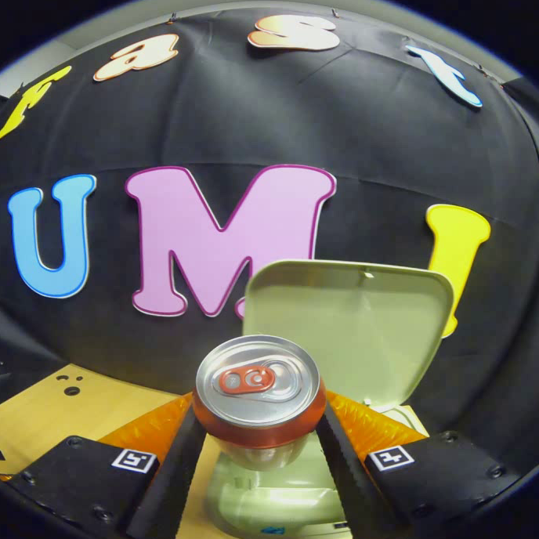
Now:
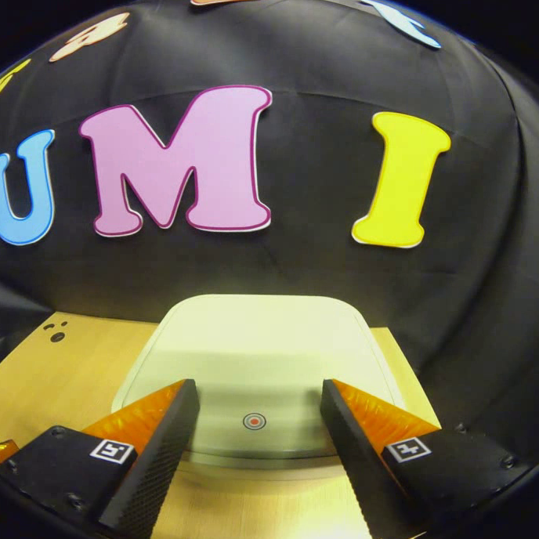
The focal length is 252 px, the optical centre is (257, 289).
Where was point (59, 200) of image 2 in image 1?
[94, 259]
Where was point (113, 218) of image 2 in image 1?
[154, 295]
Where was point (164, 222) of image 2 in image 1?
[210, 310]
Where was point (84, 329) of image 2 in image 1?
[101, 388]
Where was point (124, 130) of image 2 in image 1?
[177, 199]
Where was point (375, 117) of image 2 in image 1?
[429, 210]
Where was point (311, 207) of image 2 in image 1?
hidden
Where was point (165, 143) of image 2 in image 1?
[221, 225]
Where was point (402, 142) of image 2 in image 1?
[449, 237]
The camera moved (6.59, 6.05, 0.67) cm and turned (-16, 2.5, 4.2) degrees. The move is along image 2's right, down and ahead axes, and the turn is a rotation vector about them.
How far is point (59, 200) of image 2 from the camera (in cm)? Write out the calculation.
In image 1: (94, 259)
Lens distortion: too large to triangulate
Estimated depth ≈ 37.6 cm
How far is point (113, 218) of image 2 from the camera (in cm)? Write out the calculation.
In image 1: (154, 295)
Lens distortion: too large to triangulate
Estimated depth ≈ 41.6 cm
